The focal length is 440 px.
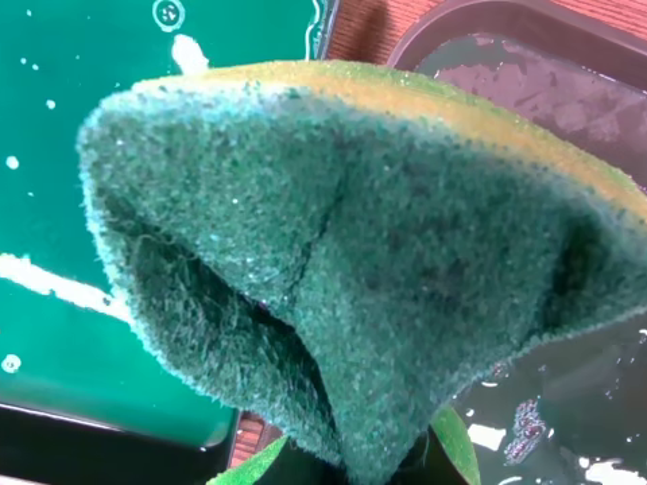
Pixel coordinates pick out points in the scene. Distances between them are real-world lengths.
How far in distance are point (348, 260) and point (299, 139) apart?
0.017 metres

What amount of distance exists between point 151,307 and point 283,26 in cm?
15.6

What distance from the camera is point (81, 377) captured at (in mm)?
248

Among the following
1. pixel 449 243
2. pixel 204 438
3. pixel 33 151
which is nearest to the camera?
pixel 449 243

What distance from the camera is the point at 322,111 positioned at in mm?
54

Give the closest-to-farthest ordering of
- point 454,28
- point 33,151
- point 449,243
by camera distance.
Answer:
point 449,243, point 454,28, point 33,151

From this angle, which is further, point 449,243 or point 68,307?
point 68,307

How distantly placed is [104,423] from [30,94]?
174mm

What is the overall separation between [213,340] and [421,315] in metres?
0.032

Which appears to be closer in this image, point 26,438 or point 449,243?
point 449,243

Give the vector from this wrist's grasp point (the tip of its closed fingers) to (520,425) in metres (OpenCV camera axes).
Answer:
(0.103, 0.069, 0.141)

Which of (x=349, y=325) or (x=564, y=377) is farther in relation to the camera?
(x=564, y=377)

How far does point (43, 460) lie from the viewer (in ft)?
0.781

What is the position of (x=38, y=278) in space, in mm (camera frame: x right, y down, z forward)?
(-143, 18, 233)

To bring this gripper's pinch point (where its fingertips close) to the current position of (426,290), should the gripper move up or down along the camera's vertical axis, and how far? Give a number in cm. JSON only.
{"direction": "up", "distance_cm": 2.7}

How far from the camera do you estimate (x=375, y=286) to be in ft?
0.199

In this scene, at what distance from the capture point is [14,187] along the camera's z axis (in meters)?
0.220

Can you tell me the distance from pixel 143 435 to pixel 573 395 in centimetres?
24.2

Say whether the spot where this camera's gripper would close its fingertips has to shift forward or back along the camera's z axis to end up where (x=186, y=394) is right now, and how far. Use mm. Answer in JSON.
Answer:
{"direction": "forward", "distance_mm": 150}

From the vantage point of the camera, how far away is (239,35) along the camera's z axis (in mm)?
189

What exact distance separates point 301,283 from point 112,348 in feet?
0.696

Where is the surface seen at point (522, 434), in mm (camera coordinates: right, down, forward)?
(113, 109, 238)

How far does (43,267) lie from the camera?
0.231 metres

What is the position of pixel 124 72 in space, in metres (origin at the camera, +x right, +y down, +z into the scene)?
(-0.086, -0.074, 0.199)

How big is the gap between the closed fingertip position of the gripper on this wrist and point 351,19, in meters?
0.160

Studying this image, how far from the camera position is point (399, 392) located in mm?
63

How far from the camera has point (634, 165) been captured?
191 mm
